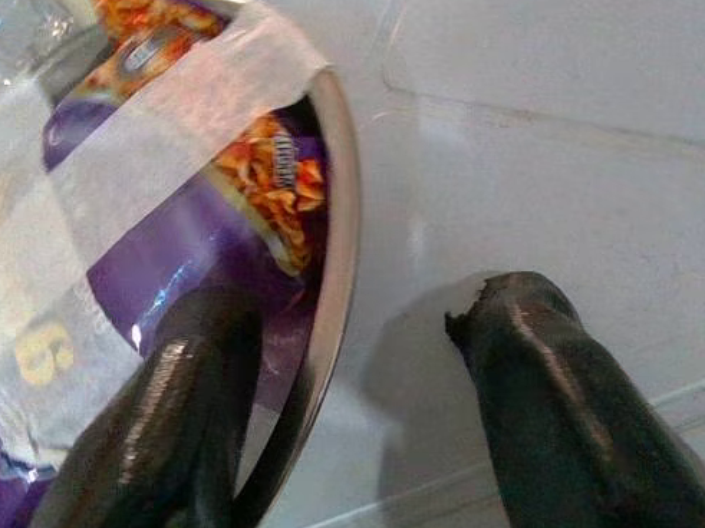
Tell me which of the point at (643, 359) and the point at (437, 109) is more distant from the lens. the point at (437, 109)
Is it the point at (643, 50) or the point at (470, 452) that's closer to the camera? the point at (470, 452)
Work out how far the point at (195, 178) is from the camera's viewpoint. 11.1 cm
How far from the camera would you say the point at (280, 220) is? 10.7 cm
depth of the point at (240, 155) 11.1 cm
